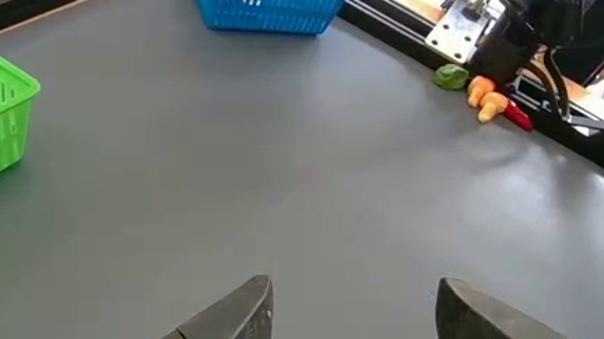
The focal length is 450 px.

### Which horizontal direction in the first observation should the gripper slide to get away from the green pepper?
Left.

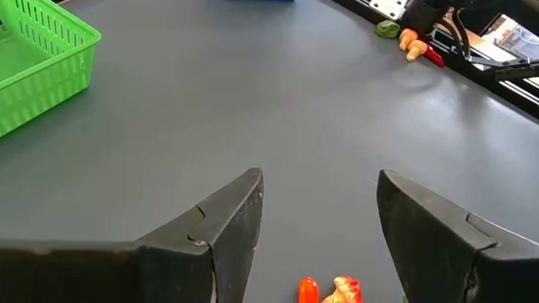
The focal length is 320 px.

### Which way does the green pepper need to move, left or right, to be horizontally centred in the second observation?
Left.

